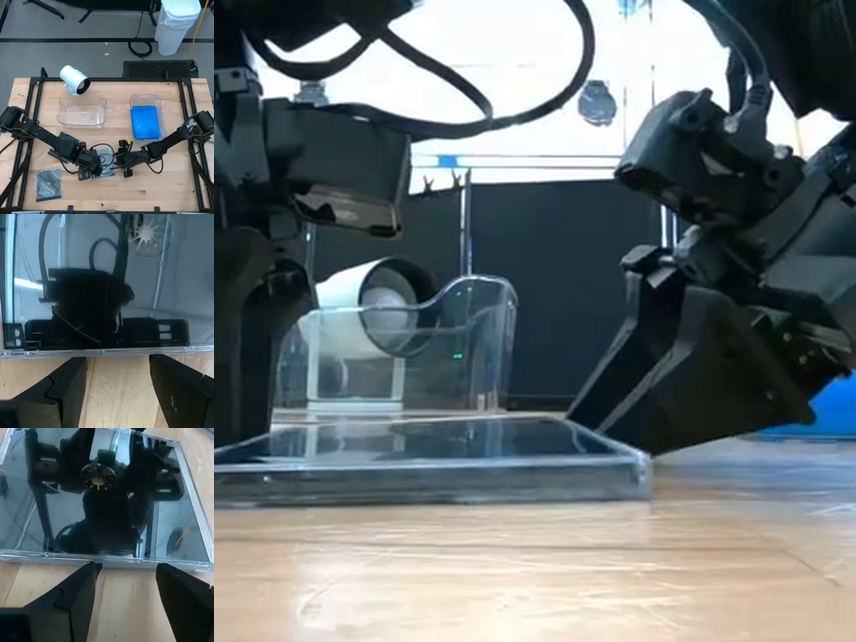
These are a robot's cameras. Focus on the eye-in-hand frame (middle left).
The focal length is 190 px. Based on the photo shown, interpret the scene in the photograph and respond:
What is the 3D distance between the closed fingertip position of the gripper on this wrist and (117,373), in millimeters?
14

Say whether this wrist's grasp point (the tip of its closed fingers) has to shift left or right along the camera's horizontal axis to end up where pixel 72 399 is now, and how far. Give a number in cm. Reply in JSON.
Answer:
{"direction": "left", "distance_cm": 1.8}

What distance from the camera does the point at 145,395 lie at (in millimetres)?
100

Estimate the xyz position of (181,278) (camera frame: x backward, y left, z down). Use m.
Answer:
(-0.094, -0.035, -0.020)

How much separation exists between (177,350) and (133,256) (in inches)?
1.99

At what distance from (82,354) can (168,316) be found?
0.04 m

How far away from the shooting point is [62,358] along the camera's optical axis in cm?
9.2

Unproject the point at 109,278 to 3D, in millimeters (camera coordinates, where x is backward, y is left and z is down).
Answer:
(-89, -1, -20)

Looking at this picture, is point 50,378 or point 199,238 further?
point 199,238

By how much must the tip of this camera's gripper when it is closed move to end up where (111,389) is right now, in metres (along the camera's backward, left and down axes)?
(0.013, 0.003, 0.014)

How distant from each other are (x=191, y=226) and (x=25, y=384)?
11.1 centimetres

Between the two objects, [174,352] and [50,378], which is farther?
[174,352]

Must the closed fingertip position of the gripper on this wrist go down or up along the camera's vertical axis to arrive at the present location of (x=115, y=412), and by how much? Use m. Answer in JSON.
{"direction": "down", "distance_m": 0.027}

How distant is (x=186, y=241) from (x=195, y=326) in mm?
41

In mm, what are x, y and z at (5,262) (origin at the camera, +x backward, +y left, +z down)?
(-82, 45, -26)

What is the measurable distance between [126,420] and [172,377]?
0.134 ft

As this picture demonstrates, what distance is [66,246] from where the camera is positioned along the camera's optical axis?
0.278ft

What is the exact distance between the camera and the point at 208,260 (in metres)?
0.09

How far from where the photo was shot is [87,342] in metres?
0.09

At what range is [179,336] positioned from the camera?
9.6cm

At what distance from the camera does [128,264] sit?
0.09 m

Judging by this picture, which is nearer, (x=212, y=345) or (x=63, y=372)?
(x=63, y=372)

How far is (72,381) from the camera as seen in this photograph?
0.234 ft

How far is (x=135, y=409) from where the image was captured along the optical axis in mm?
101

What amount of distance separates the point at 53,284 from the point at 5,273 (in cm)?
2.1
